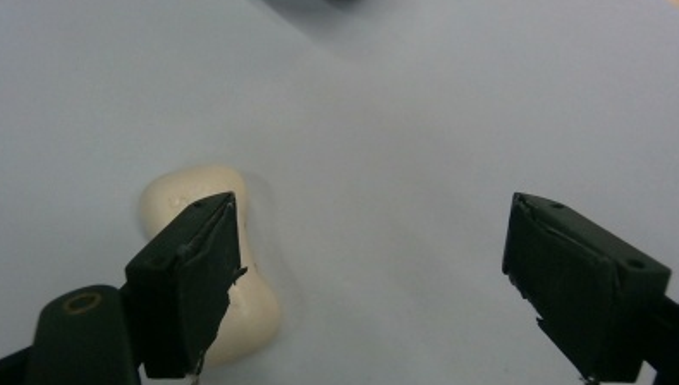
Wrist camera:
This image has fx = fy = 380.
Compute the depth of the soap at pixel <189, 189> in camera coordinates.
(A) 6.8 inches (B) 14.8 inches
(A) 6.8 inches
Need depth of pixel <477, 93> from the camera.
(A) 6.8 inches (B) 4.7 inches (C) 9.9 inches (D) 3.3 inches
(C) 9.9 inches
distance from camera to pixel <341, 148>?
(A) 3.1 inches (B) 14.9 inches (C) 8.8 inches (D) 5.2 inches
(C) 8.8 inches
